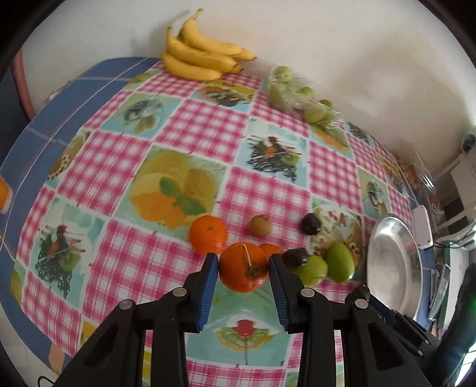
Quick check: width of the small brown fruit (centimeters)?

About 2.6 cm.

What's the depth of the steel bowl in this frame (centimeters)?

About 26.4 cm.

